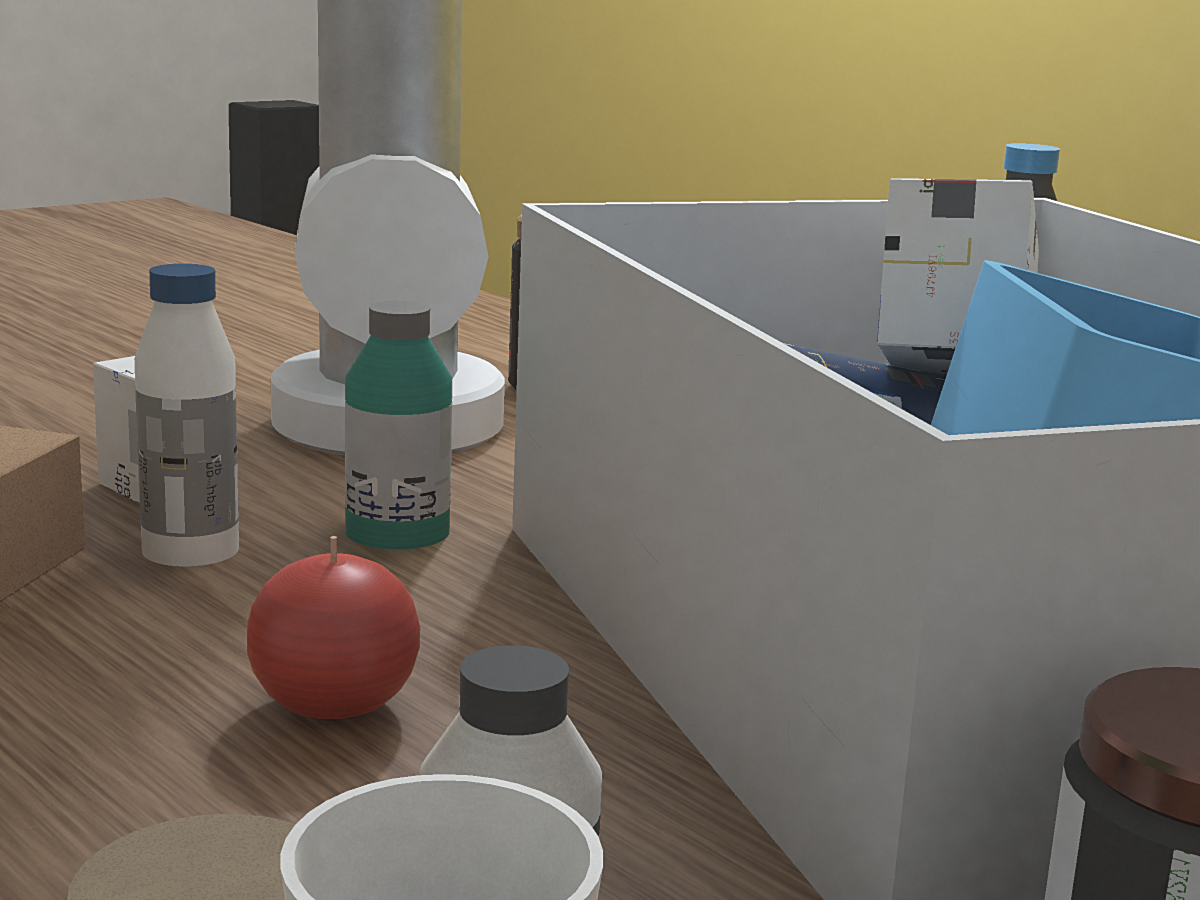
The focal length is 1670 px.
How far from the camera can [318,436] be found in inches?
38.35

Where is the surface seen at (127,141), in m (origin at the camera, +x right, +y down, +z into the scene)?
(-1.020, -0.666, 3.608)

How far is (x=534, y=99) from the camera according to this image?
1.74 m

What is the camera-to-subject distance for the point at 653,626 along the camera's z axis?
0.68m

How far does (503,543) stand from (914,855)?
0.38 meters

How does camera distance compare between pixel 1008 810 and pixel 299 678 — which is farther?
pixel 299 678

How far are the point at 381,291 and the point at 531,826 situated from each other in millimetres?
588

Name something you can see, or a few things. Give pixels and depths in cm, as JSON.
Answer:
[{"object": "bottle", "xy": [398, 433], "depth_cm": 81.7}]

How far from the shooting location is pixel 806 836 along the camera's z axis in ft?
1.83

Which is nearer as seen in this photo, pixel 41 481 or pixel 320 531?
pixel 41 481

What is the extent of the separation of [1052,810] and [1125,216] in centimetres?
83.9

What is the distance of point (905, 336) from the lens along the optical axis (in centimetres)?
72.7

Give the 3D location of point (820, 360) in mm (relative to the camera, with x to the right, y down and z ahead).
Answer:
(98, -40, 743)

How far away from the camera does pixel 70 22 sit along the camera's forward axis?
3.47 m

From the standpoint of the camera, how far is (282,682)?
24.79 inches

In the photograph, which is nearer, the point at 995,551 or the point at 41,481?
the point at 995,551

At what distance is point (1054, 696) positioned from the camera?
502 mm

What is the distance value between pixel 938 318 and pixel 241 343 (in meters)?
0.64
